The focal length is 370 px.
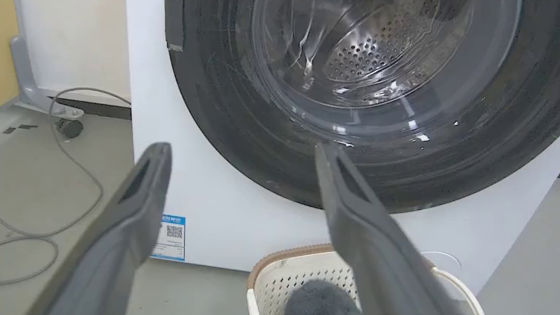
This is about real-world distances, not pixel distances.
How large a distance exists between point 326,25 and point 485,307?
61.3 centimetres

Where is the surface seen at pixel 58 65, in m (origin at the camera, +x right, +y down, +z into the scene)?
(-0.662, -0.274, 1.019)

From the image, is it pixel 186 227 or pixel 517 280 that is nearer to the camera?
pixel 186 227

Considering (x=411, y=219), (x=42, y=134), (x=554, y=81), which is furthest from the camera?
(x=42, y=134)

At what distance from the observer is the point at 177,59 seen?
0.417m

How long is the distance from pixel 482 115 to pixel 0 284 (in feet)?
2.617

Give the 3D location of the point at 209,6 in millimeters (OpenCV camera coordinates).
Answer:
(-79, -169, 392)

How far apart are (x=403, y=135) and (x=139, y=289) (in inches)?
20.07

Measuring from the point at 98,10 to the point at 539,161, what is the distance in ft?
3.392

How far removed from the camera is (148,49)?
1.442 feet

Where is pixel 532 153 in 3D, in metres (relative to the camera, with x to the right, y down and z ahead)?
(0.307, -0.006, 0.464)

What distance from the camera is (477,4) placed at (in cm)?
43.1

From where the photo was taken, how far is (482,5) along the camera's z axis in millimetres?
429

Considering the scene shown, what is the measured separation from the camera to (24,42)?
0.932m

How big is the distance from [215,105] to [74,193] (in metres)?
0.549

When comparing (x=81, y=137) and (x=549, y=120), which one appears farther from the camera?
(x=81, y=137)

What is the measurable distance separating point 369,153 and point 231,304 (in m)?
0.363

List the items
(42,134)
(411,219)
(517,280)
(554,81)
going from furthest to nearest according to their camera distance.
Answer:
(42,134) > (517,280) > (411,219) > (554,81)

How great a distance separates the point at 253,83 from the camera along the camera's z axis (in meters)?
0.466

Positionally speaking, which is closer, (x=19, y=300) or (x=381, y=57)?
(x=381, y=57)

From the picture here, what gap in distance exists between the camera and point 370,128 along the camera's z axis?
530 millimetres

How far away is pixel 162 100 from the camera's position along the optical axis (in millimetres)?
480

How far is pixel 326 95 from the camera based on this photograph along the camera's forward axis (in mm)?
518
